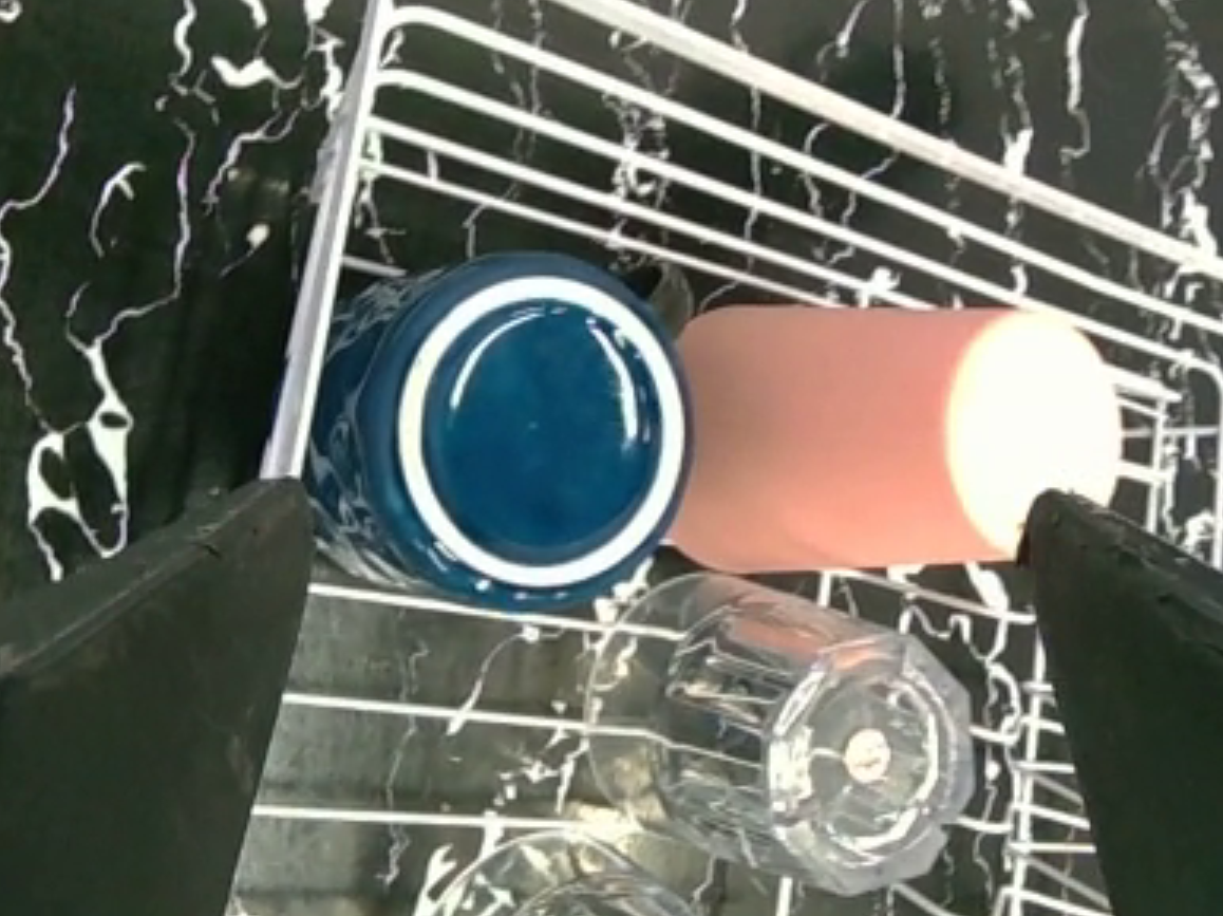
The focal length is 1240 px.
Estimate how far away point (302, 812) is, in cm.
34.3
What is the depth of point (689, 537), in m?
0.38
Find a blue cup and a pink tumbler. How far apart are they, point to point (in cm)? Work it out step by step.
Blue cup: at (499, 461), depth: about 27.6 cm
Pink tumbler: at (869, 438), depth: about 30.3 cm
Offset in the image plane: about 8.7 cm
Depth offset = 30.3 - 27.6 = 2.7 cm
Distance = sqrt(offset in the image plane^2 + depth offset^2) = sqrt(8.7^2 + 2.7^2) = 9.1 cm
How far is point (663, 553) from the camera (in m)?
0.42
